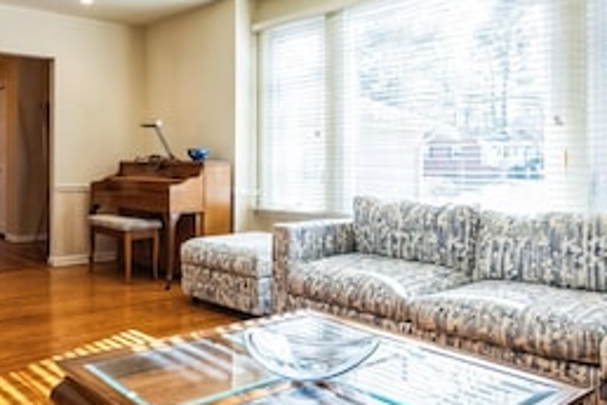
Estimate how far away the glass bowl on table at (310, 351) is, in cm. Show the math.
Opposite edges: (242, 342), (380, 342)
Real size ≈ 38.8 cm
Apparent size = 380 − 242 = 138 px
Focal length ≈ 580 px
Distance from the camera = focal length × real size / apparent size = 580 × 38.8 / 138 = 163.1 cm
